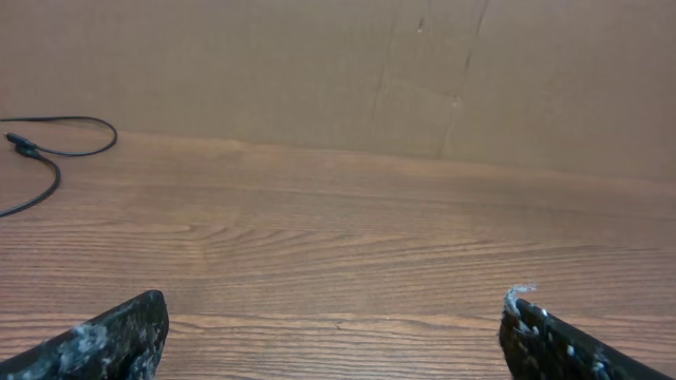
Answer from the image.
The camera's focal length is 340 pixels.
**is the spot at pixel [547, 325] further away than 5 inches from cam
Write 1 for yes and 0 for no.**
0

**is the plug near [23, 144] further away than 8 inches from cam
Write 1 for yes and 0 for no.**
1

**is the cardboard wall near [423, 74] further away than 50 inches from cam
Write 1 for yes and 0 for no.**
0

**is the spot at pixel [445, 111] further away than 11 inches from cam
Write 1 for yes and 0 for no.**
1

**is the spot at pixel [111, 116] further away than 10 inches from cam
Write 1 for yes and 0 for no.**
1

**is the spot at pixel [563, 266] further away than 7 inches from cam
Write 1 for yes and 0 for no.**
1

